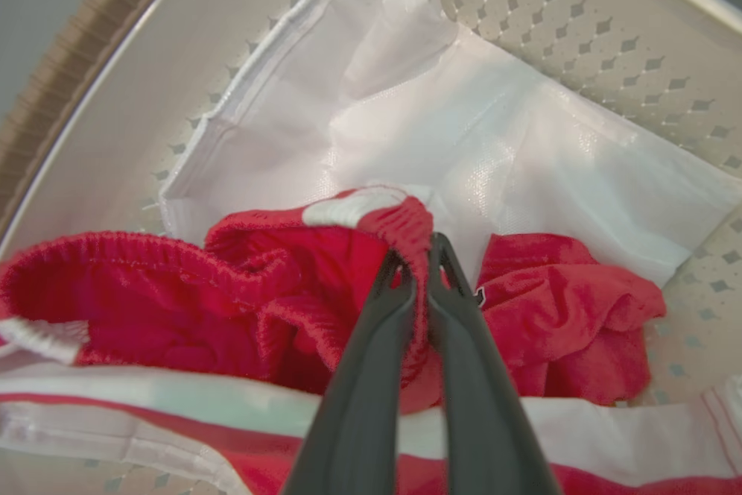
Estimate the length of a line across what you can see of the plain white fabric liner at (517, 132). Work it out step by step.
Physical span ≈ 23.3 cm
Opposite edges: (225, 93), (694, 157)
Span in the image = √((694 - 225)² + (157 - 93)²) = 473 px
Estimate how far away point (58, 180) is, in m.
0.137
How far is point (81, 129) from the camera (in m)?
0.135
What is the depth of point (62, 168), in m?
0.136
